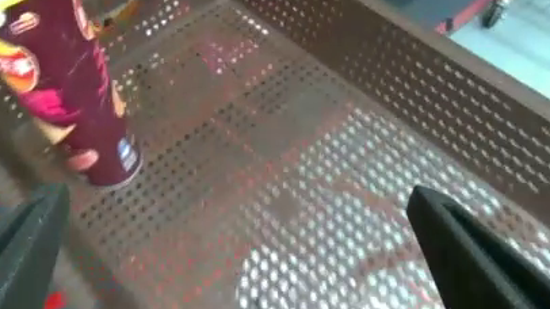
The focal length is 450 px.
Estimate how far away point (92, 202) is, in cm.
41.7
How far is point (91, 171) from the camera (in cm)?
39.4
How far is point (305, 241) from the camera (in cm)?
39.8
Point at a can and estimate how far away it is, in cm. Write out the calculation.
Position in the image: (57, 88)
Edges: (11, 86), (90, 23)
Apparent size = sqrt((90 - 11)**2 + (86 - 23)**2) = 101 px
Real size ~ 6.6 cm
Distance = focal length * real size / apparent size = 450 * 6.6 / 101 = 29.4 cm
